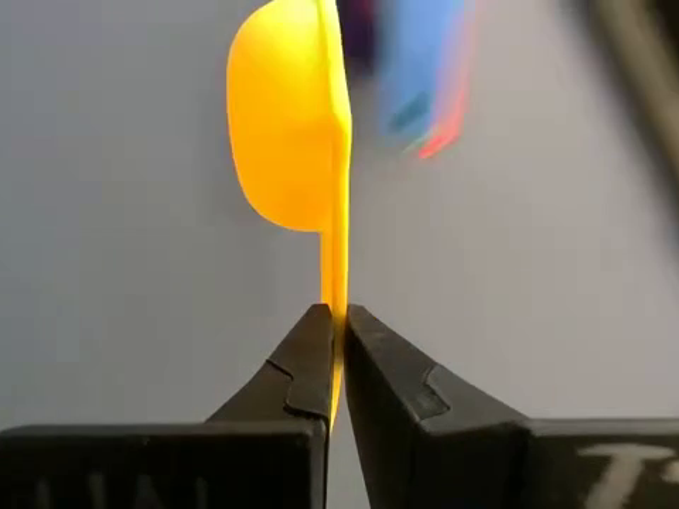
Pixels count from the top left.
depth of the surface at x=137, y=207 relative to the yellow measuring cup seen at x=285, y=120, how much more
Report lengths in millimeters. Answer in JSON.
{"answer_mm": 105}
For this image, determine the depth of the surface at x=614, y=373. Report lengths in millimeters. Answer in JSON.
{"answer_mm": 336}
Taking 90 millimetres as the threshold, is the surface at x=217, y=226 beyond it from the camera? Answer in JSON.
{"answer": true}
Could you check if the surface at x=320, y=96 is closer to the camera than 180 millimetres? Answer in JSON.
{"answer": true}
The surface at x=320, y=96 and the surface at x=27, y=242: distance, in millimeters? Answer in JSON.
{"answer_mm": 158}
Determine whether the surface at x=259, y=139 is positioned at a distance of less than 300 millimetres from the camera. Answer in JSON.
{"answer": true}
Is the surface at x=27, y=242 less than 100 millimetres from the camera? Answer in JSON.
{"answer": false}
